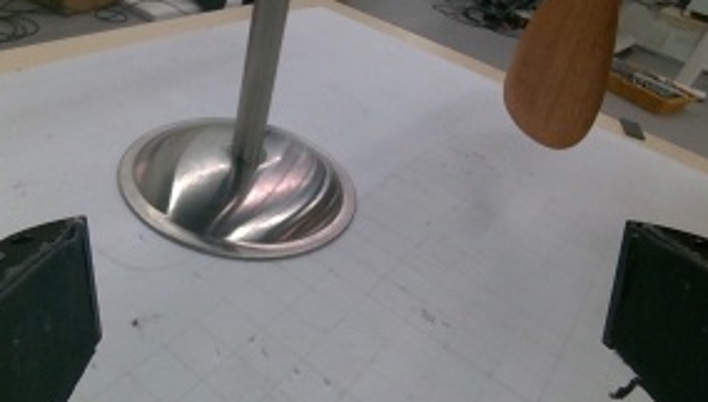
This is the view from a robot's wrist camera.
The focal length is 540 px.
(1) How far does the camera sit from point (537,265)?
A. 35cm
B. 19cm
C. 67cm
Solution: A.
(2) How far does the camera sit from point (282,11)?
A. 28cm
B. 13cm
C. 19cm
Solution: A.
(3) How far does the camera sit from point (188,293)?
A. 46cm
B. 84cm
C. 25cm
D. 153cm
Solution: C.
